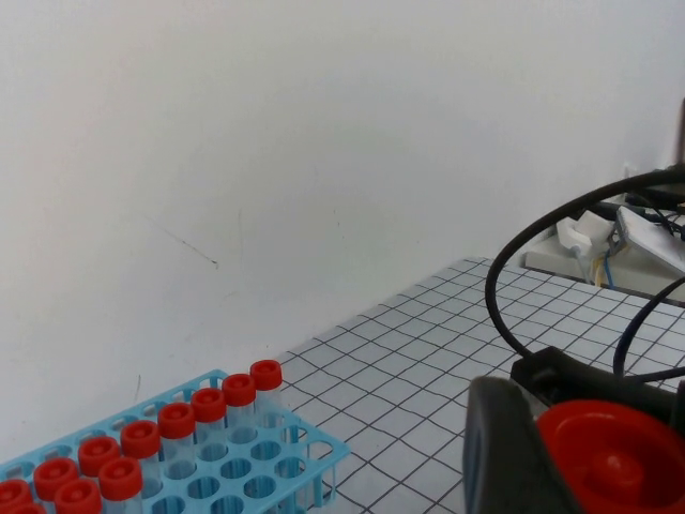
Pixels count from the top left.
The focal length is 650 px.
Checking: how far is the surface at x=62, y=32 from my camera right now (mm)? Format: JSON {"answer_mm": 528}
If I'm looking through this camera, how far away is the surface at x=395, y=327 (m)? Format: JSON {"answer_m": 0.909}
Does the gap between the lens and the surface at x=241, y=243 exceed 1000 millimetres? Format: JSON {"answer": false}
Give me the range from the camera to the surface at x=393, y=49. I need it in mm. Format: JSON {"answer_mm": 843}
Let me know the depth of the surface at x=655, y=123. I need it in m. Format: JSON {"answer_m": 1.671}
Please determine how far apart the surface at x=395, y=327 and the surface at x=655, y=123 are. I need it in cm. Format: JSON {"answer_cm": 113.8}
